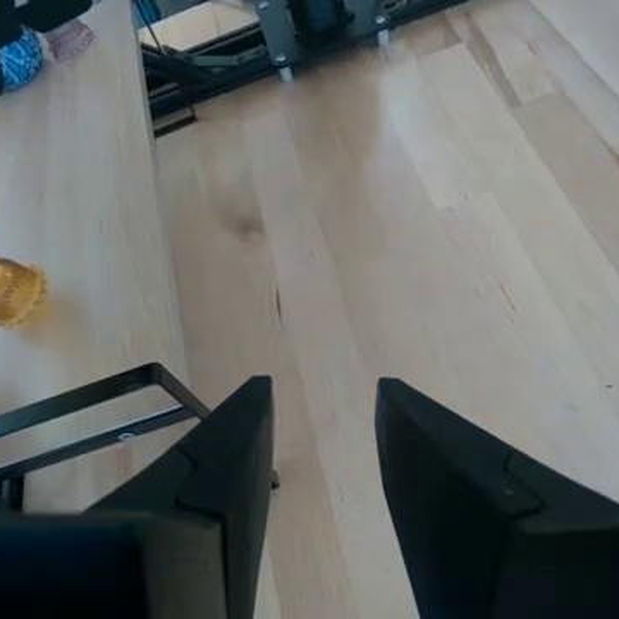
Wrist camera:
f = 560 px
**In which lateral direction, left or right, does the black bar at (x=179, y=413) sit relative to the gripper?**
left

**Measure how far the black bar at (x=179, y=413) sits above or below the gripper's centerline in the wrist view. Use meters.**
0.085 m down

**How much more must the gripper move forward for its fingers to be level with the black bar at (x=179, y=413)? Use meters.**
0.135 m

